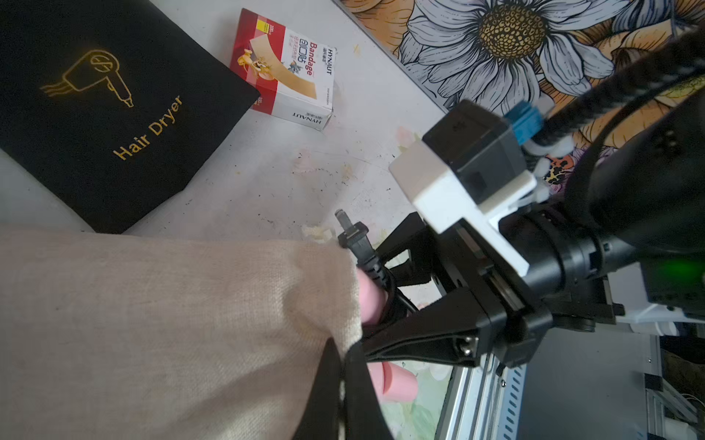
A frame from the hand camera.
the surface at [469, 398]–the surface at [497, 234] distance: 14 inches
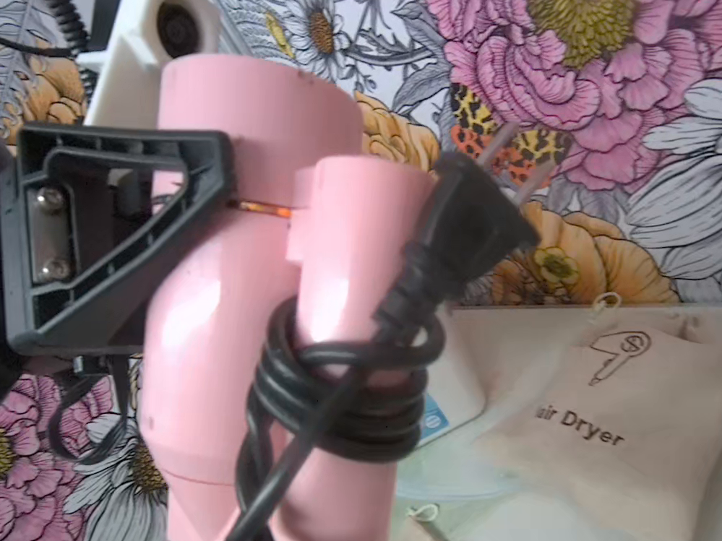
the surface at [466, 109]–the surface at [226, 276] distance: 20 inches
